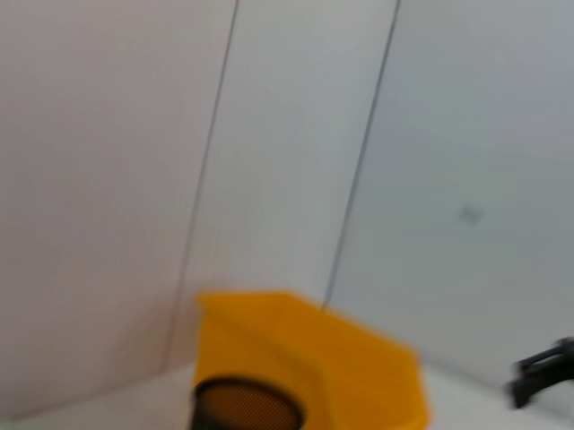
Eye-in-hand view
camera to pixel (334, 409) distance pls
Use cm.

about 44.8 cm

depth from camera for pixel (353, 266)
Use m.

about 0.942 m

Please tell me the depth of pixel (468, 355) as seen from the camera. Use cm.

about 84.7 cm

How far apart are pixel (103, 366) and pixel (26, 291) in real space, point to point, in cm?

about 13.4 cm

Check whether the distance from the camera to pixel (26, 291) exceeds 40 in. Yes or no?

no

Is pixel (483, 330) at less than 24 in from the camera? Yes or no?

no

